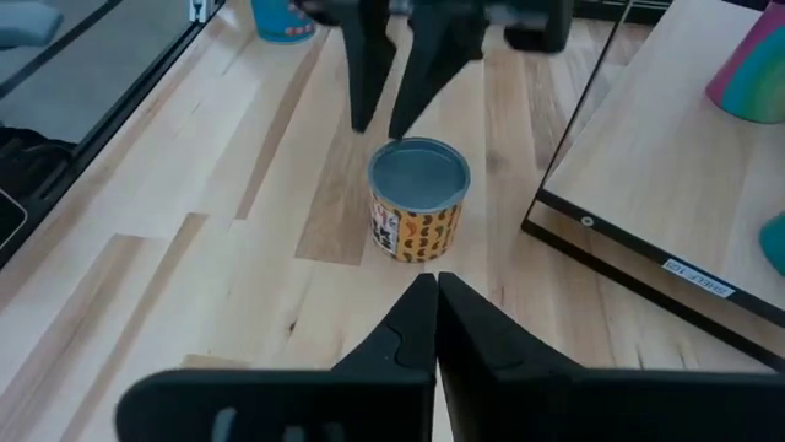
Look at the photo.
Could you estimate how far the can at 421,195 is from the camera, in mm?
243
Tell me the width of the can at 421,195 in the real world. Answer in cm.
5.5
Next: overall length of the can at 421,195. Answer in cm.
8.4
